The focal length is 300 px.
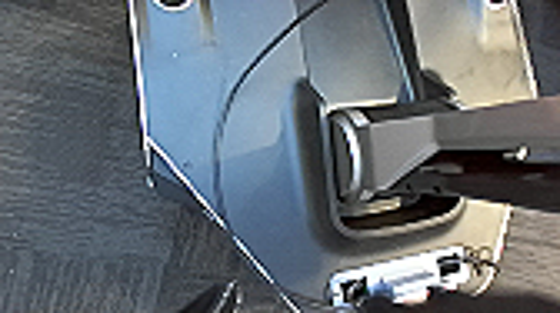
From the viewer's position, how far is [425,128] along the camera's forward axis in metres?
0.27

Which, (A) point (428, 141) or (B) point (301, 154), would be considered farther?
(B) point (301, 154)

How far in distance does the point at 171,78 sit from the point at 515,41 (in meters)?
0.59

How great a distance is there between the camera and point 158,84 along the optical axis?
0.38m

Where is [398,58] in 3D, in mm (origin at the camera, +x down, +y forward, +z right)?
(-182, 508, 208)

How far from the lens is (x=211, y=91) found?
15.68 inches

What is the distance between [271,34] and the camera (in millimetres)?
425

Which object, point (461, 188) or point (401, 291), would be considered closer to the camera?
point (461, 188)

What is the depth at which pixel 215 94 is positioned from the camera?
0.40 m

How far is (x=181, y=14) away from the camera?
0.40 metres

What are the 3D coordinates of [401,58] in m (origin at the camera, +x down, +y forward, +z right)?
(-0.181, 0.506, 0.213)

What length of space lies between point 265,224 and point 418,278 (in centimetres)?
23.6

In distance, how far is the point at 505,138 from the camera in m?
0.21

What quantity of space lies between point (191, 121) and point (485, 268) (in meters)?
0.50

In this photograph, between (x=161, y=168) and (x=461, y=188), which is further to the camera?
(x=161, y=168)

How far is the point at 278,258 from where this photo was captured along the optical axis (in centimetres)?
39.7

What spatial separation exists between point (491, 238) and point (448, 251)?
0.289 ft

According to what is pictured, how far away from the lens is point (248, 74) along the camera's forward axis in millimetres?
412

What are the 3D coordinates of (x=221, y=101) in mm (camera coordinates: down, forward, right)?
(-85, 400, -73)

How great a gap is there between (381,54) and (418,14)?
84 mm

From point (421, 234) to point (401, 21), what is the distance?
349 millimetres
